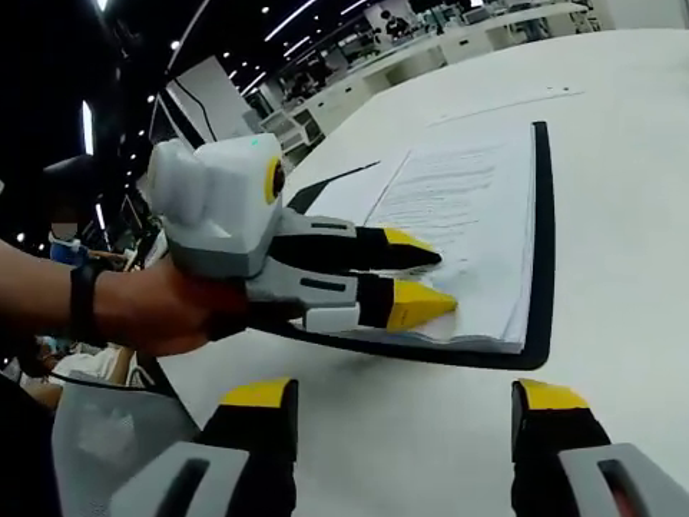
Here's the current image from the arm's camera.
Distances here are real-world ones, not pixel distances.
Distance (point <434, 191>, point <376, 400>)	219mm
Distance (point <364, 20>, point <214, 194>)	6166mm
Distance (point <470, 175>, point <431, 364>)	205mm
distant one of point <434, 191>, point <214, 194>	Point <434, 191>
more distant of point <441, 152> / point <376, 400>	Point <441, 152>
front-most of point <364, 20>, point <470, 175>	Point <470, 175>
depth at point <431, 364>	182mm
